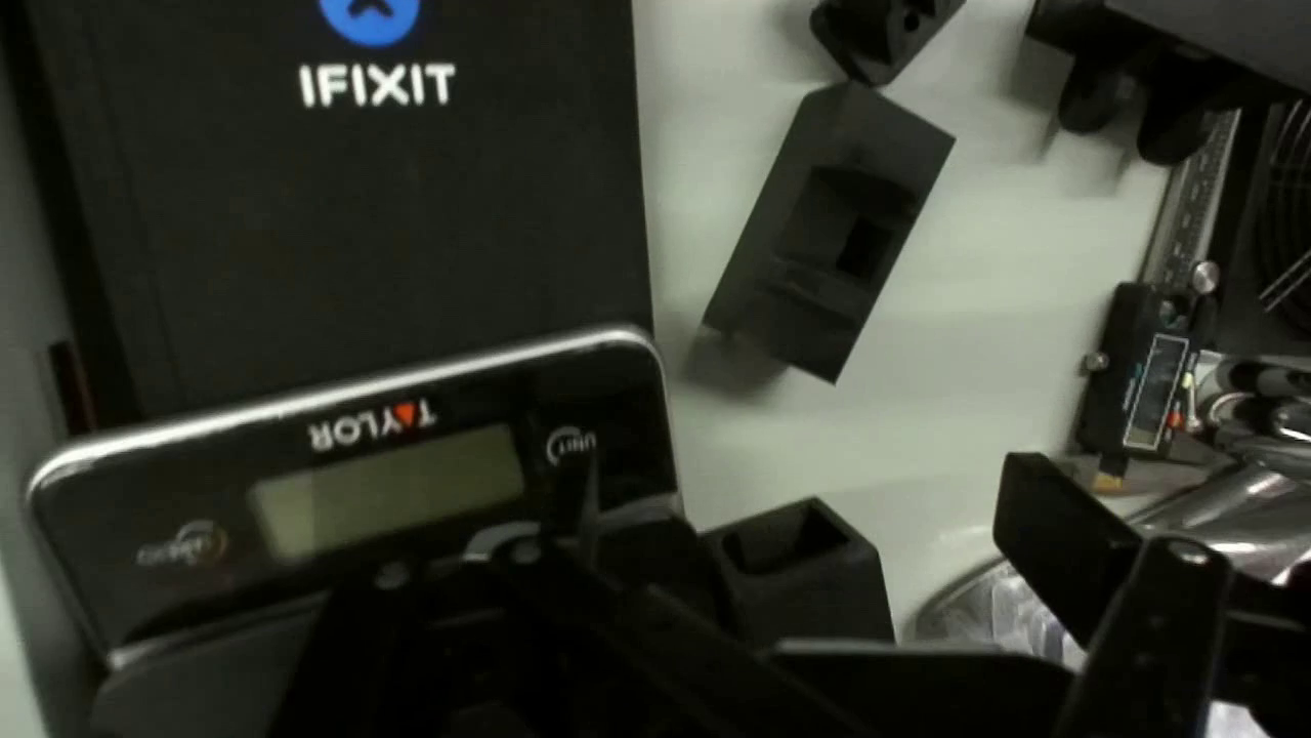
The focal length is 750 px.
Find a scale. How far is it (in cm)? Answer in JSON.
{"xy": [211, 514], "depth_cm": 17.5}
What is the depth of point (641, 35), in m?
0.210
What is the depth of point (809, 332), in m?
0.208
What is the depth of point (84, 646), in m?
0.184
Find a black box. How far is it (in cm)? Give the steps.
Pixel: (339, 167)
Edge pixels: (50, 213), (639, 175)
Size in pixels = sqrt((639 - 50)^2 + (213 - 175)^2) = 590 px
Actual size: about 13.7 cm
Distance = focal length * actual size / size in pixels = 750 * 13.7 / 590 = 17.4 cm
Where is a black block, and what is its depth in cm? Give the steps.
Pixel: (857, 165)
Edge pixels: (766, 351), (889, 101)
Size in pixels = sqrt((889 - 766)^2 + (351 - 101)^2) = 279 px
Actual size: about 7.4 cm
Distance = focal length * actual size / size in pixels = 750 * 7.4 / 279 = 19.9 cm
